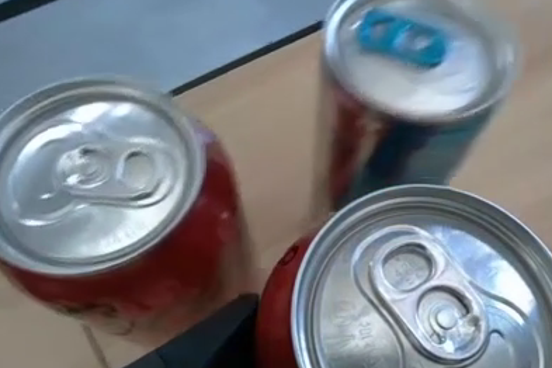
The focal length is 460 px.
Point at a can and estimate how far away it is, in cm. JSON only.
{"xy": [101, 198], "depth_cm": 10.5}
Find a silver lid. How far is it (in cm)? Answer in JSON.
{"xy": [441, 334], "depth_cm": 7.8}
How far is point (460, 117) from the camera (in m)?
0.122
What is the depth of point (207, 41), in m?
1.331
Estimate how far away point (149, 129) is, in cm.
11.4
